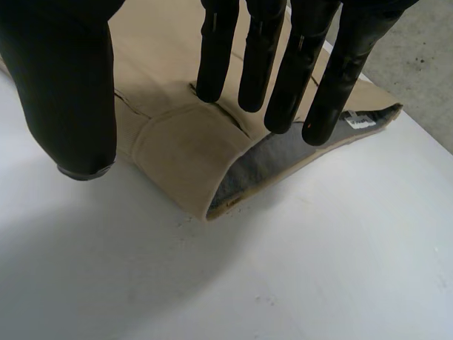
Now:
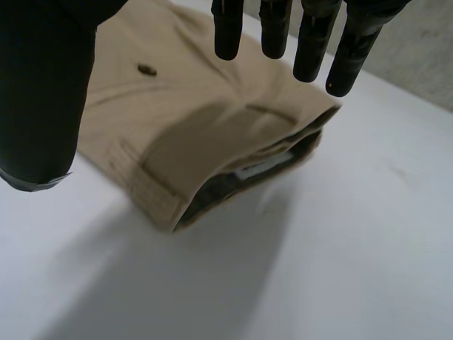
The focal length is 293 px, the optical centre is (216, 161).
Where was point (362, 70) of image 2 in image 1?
[444, 148]
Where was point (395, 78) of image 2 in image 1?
out of view
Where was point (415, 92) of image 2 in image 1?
out of view
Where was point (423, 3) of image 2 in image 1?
out of view
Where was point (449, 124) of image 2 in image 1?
out of view
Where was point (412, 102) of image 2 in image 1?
out of view
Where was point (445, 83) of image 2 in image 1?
out of view
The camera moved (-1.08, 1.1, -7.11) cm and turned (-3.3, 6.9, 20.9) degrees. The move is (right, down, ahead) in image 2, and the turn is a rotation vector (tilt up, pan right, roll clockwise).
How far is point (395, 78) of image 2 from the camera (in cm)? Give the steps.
Match in image 1: out of view, so can't triangulate
Depth: about 61.2 cm
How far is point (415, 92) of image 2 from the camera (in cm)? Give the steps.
Match in image 1: out of view, so can't triangulate
Depth: about 60.7 cm
